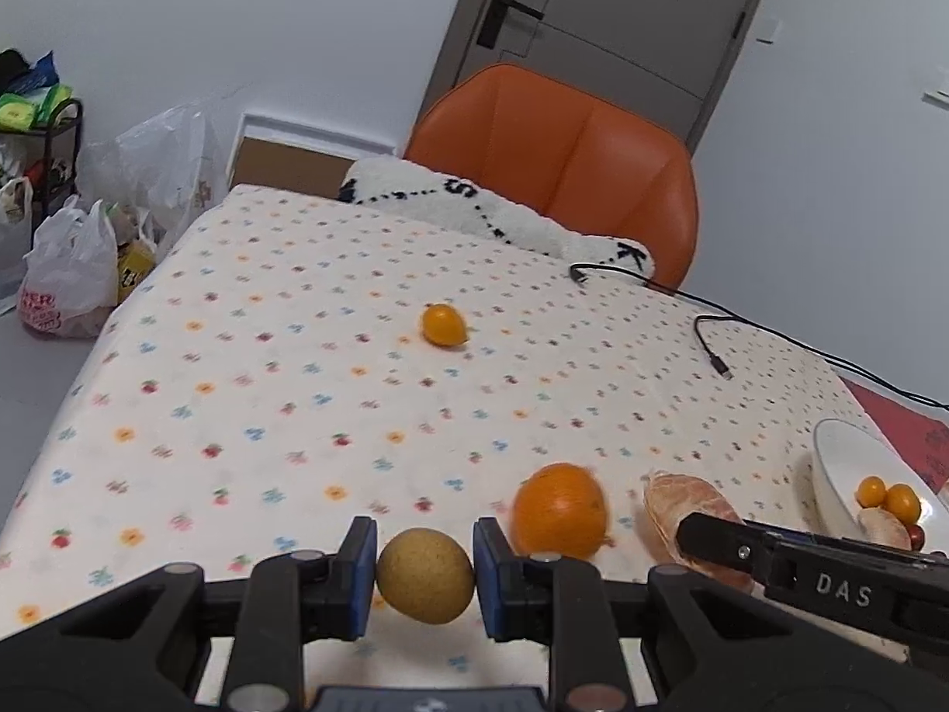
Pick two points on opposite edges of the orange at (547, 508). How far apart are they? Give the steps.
Actual size ~ 3.8 cm
Opposite edges: (512, 506), (607, 513)
Size in pixels = sqrt((607 - 512)**2 + (513 - 506)**2) = 95 px
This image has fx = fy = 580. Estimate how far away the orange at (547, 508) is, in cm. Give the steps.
Depth = focal length * actual size / size in pixels = 580 * 3.8 / 95 = 23.2 cm
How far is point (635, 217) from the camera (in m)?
0.85
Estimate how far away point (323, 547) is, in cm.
20.1
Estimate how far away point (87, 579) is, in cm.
15.6
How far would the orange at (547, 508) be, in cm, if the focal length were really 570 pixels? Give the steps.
Depth = focal length * actual size / size in pixels = 570 * 3.8 / 95 = 22.8 cm
